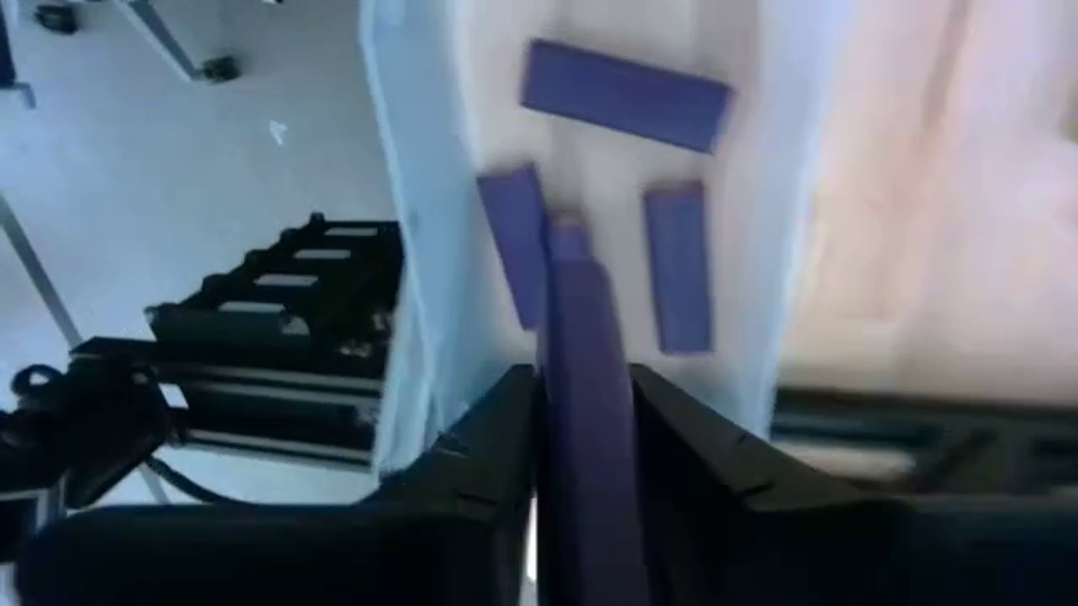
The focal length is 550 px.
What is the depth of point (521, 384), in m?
0.094
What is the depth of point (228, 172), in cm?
126.8
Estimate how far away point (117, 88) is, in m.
1.212
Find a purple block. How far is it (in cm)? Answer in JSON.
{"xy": [649, 101], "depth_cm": 19.9}
